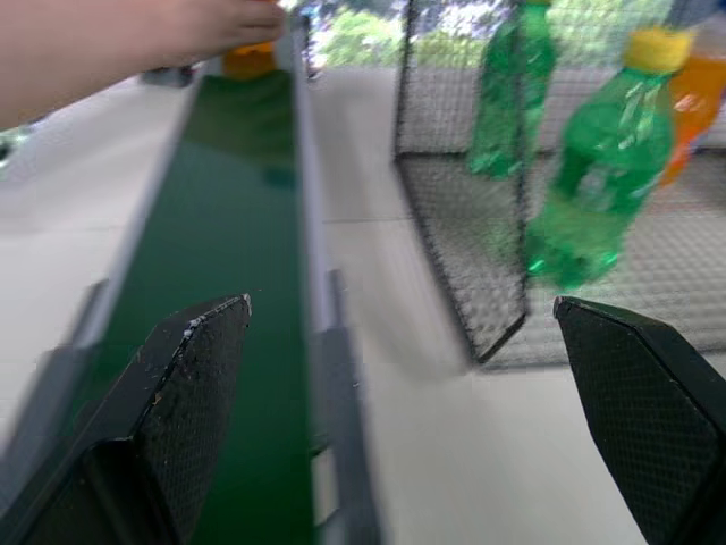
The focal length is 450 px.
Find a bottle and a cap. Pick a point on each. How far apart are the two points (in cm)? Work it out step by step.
Bottle: at (618, 135), depth ≈ 23.8 cm
Cap: at (659, 50), depth ≈ 21.8 cm
Gap in the image plane ≈ 3.7 cm
Depth gap = 23.8 - 21.8 = 2.0 cm
Straight-line distance = √(gap in the image plane² + depth gap²) = √(3.7² + 2.0²) = 4.2 cm
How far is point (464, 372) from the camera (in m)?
0.243
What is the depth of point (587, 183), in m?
0.256
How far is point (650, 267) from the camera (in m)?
0.322
